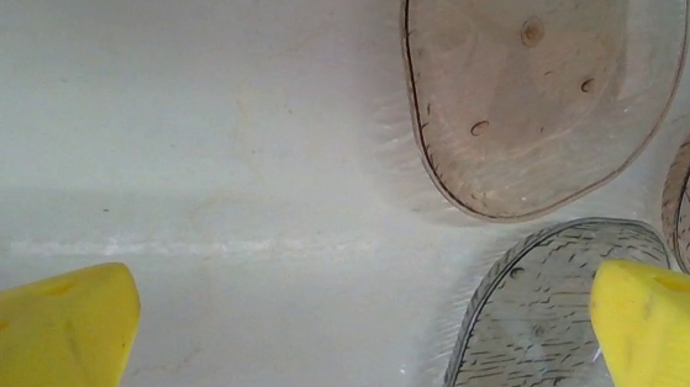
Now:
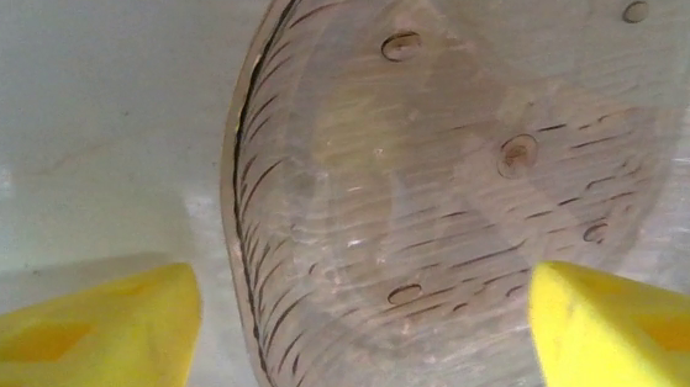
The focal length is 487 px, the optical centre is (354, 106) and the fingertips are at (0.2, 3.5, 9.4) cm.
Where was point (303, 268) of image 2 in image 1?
[424, 107]
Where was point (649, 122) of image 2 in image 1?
[607, 6]
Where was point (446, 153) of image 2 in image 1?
[492, 32]
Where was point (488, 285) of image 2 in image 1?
[528, 123]
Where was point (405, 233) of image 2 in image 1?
[475, 86]
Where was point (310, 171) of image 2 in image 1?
[423, 46]
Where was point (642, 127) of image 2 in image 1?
[603, 10]
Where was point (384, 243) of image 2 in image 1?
[464, 93]
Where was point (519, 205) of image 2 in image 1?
[539, 65]
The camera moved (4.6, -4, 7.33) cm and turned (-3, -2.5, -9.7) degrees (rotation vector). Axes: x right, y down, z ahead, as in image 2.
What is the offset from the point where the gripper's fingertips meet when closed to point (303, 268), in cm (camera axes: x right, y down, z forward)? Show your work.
In image 1: (424, 107)
Lens distortion: small
With the camera's turn undone = (424, 107) rotated by (3, 2.5, 9.7) degrees = (447, 95)
Shift in y = 95 - 268 = -173 px
Pixels from centre = 95 - 106 = -11 px
Depth = (focal length * move down - pixels from centre * move ahead) / shift = (487 * (-4) - (-11) * 7.33) / (-173) = (-1948 - (-80.63)) / (-173) = -1867.37 / (-173) = 10.8 cm
Right of the camera = (x - centre x) * depth / focal length = (303 - 354) * 10.8 / 487 = -1.1 cm
Down from the camera = (y - centre y) * depth / focal length = (268 - 106) * 10.8 / 487 = 3.6 cm
From the fingertips = (right, down, depth) - fingertips = (-1.1, 3.6, 10.8) - (0.2, 3.5, 9.4) = (-1.3, 0.1, 1.4) cm
Would closing now pinch that exact spot? maybe
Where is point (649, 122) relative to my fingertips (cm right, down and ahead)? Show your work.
In image 1: (607, 6)
Lens distortion: small
With the camera's turn undone = (607, 6) rotated by (3, 2.5, 9.7) degrees = (653, 24)
Shift in y = 24 - 122 = -98 px
Pixels from centre = 24 - 106 = -82 px
Depth = (focal length * move down - pixels from centre * move ahead) / shift = (487 * (-4) - (-82) * 7.33) / (-98) = (-1948 - (-601.06)) / (-98) = -1346.94 / (-98) = 13.7 cm
Right of the camera = (x - centre x) * depth / focal length = (649 - 354) * 13.7 / 487 = 8.3 cm
Down from the camera = (y - centre y) * depth / focal length = (122 - 106) * 13.7 / 487 = 0.5 cm
From the fingertips = (right, down, depth) - fingertips = (8.3, 0.5, 13.7) - (0.2, 3.5, 9.4) = (8.1, -3.0, 4.3) cm
Would closing now pinch that exact spot? no
